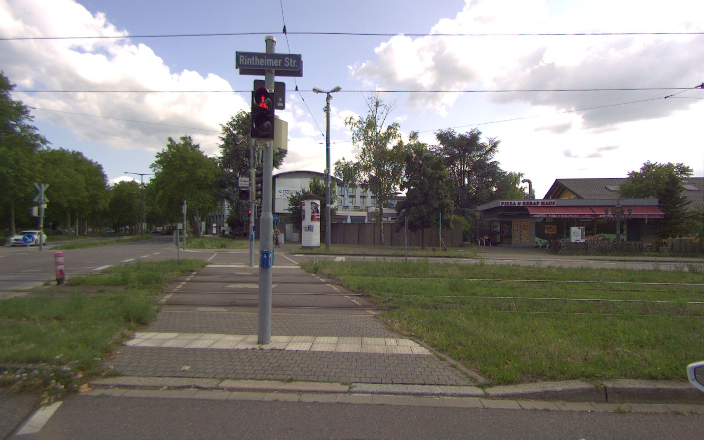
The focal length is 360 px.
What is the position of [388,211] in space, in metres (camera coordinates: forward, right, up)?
(61.01, 5.79, 1.90)

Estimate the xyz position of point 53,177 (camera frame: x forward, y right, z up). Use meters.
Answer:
(49.95, -41.72, 6.01)

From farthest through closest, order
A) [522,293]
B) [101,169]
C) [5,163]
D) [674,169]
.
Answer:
[101,169] → [5,163] → [674,169] → [522,293]

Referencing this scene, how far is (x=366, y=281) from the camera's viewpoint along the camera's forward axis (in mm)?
8951

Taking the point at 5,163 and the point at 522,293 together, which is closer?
the point at 522,293

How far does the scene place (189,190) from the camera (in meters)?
43.9

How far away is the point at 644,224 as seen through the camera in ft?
96.0

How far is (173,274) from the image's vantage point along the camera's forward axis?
10.8 meters

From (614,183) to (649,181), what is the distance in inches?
363

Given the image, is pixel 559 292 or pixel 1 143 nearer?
pixel 559 292

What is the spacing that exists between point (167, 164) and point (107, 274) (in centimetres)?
3898

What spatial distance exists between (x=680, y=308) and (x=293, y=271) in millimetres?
9563

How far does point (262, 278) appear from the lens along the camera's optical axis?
10092mm

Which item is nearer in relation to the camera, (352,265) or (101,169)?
(352,265)

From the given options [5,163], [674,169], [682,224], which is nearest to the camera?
[682,224]

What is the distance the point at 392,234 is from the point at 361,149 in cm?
870

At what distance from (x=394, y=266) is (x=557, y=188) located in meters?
38.8

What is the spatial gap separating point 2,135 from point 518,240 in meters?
56.1

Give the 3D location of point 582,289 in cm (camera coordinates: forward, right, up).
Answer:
(869, 548, -156)

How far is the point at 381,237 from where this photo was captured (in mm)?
34350

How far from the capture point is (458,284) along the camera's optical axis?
29.2 feet

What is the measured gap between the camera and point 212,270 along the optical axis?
11.9 meters

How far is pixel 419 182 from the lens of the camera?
94.2ft
